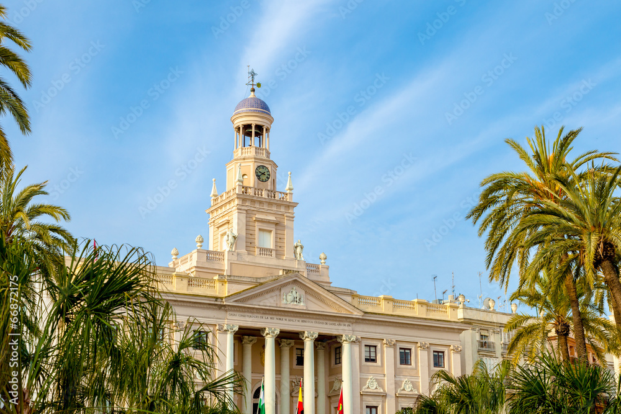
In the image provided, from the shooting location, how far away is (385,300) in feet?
188

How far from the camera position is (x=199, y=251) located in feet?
180

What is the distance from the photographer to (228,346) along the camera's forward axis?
49750 mm

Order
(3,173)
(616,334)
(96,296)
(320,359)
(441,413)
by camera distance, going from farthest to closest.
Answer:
(320,359)
(616,334)
(441,413)
(3,173)
(96,296)

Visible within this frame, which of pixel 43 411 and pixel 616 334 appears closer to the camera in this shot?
pixel 43 411

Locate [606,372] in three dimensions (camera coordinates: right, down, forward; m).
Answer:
(10.56, 5.91, 28.03)

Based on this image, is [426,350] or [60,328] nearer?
[60,328]

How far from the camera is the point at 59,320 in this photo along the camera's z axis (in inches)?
728

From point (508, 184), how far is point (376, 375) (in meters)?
22.6

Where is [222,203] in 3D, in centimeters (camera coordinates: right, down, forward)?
(-687, -29, 6103)

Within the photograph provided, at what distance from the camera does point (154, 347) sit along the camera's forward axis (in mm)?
19250

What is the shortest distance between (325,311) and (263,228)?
9451 millimetres

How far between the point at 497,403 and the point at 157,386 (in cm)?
1818

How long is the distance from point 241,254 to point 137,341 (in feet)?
124

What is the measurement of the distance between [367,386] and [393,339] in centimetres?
418

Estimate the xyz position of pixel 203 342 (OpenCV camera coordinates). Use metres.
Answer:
(-2.91, 3.68, 21.38)

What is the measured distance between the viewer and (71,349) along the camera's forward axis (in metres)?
17.2

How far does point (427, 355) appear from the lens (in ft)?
189

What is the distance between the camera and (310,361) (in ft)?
172

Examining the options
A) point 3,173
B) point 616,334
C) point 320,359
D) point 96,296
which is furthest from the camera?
point 320,359

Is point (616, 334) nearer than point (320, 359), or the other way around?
point (616, 334)

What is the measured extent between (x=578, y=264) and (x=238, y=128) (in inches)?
1377

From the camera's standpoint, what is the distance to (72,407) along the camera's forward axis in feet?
59.1
